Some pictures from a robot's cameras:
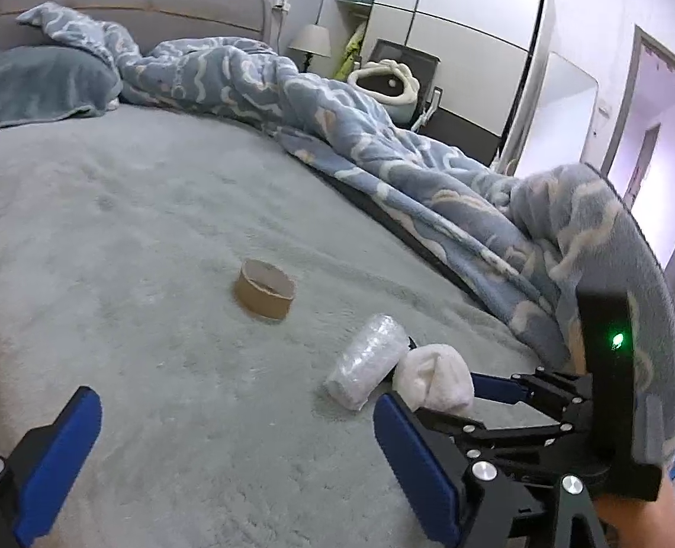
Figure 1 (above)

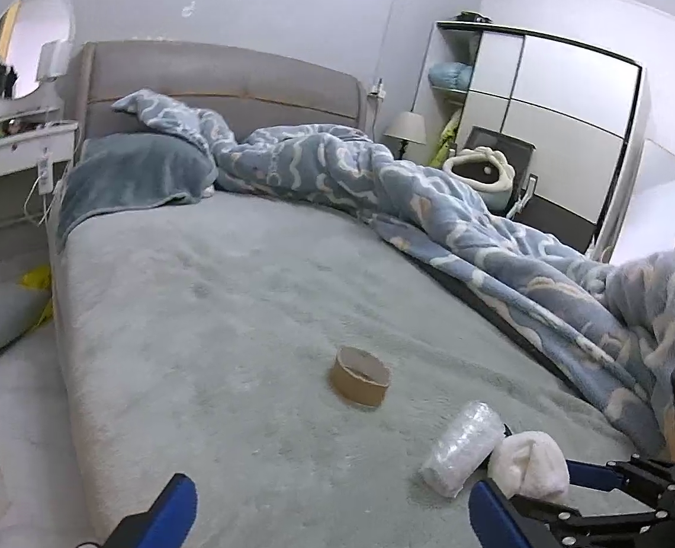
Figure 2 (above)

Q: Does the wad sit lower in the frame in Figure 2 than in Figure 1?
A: yes
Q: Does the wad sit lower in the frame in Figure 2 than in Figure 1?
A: yes
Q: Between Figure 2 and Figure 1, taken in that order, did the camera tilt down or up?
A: down
